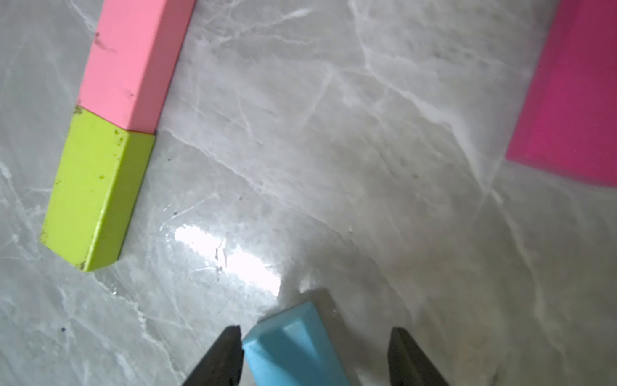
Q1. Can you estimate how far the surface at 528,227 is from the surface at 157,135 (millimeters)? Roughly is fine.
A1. roughly 150 millimetres

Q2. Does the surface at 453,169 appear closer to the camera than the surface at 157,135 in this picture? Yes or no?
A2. yes

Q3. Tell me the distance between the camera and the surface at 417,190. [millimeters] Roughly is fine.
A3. roughly 102 millimetres

